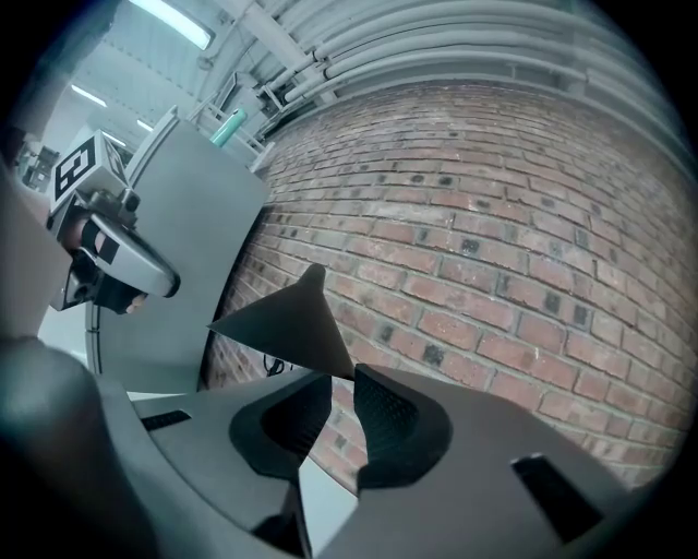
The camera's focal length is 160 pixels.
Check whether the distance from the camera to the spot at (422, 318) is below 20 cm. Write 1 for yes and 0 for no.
0
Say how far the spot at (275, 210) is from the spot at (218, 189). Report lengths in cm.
Approx. 27.3 cm.
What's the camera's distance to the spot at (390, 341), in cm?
Approx. 32.5 cm.
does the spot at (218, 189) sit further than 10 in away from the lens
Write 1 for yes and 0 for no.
1
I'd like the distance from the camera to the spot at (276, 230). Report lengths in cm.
Approx. 64.9 cm.
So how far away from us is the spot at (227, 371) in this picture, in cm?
Approx. 58.5 cm.
